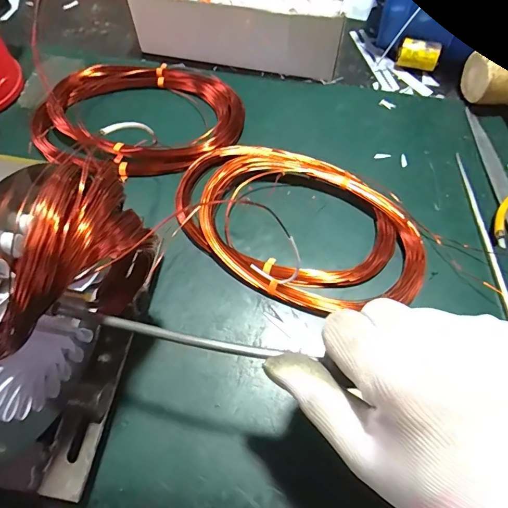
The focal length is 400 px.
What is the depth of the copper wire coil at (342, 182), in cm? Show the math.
Edges: (178, 183), (424, 281)
Real size ≈ 24.5 cm
Apparent size = √((424 − 178)² + (281 − 183)²) = 265 px
Distance = focal length × real size ÷ apparent size = 400 × 24.5 ÷ 265 = 37.0 cm
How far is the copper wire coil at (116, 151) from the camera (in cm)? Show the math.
Edges: (30, 123), (244, 123)
Real size ≈ 22.8 cm
Apparent size = 244 − 30 = 214 px
Distance = focal length × real size ÷ apparent size = 400 × 22.8 ÷ 214 = 42.6 cm
